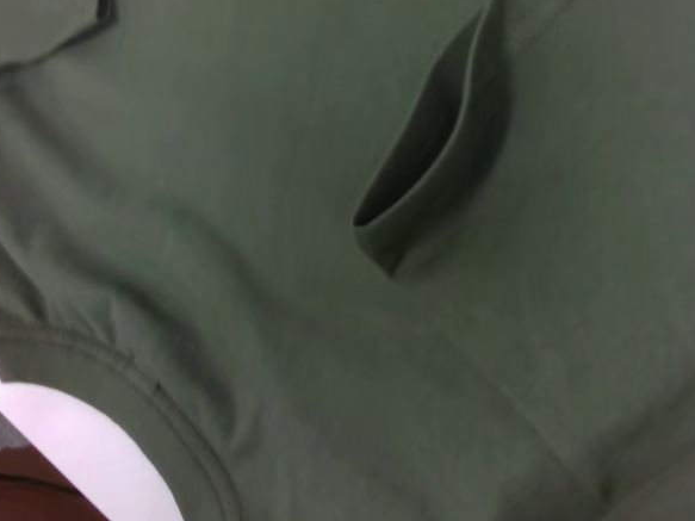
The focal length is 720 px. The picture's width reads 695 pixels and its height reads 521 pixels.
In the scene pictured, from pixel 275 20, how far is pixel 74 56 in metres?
0.126

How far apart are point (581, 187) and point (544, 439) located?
0.075m

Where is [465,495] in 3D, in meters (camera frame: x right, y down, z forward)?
(0.038, 0.075, 0.231)

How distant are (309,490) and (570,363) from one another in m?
0.112

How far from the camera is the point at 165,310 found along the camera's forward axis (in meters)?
0.309

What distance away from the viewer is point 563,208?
210 mm

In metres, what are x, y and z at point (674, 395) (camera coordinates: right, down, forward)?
(0.087, 0.036, 0.193)

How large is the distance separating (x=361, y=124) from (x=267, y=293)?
74 millimetres

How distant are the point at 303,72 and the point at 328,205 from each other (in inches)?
2.02

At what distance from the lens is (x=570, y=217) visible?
0.686ft

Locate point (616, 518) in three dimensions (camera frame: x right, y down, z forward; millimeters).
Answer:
(75, 72, 203)

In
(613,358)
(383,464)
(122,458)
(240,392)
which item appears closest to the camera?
(613,358)

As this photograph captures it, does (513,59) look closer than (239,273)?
Yes

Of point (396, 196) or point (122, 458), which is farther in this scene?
point (122, 458)

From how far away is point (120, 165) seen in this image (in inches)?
12.90

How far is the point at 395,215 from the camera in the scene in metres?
0.219

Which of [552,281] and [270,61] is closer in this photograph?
[552,281]

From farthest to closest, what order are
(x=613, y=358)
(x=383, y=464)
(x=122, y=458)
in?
(x=122, y=458) → (x=383, y=464) → (x=613, y=358)

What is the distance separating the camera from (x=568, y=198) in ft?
0.688

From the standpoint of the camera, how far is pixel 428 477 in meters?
0.239

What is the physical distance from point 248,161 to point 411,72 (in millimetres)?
78

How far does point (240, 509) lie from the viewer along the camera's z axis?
288 millimetres

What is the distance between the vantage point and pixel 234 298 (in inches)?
11.31
